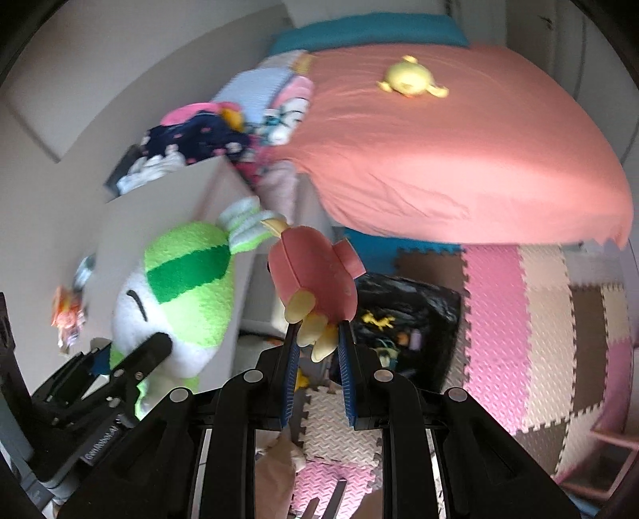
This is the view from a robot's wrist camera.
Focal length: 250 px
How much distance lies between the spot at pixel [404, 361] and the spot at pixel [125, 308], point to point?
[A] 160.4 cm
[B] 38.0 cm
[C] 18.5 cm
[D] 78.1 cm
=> D
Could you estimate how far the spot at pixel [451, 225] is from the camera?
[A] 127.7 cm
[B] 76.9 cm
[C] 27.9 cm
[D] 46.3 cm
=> B
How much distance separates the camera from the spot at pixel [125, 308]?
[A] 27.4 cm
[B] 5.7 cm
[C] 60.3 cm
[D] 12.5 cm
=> D
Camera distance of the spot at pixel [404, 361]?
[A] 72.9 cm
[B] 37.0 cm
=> A
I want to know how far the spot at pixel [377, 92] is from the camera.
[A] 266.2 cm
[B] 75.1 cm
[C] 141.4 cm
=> B
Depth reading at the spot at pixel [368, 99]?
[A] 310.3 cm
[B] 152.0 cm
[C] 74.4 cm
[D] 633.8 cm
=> C
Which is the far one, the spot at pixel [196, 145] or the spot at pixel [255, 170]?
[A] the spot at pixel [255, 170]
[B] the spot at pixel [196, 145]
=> A
